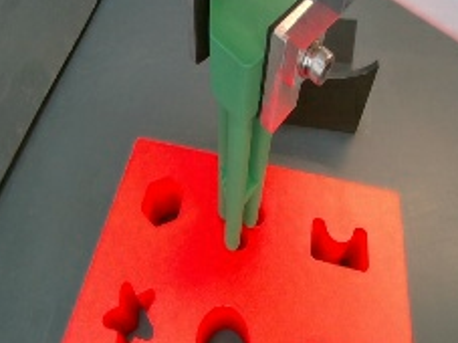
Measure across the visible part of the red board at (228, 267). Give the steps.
True span: about 23.2 cm
Edges: (91, 267), (404, 267)
Apparent span = 404 - 91 = 313 px
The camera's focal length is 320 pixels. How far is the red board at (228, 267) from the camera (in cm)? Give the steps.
Depth = focal length * true span / apparent span = 320 * 23.2 / 313 = 23.7 cm
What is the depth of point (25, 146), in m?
0.360
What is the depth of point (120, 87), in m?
0.395
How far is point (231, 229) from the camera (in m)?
0.204
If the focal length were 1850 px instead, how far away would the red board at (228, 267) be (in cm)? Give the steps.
Depth = focal length * true span / apparent span = 1850 * 23.2 / 313 = 137.1 cm
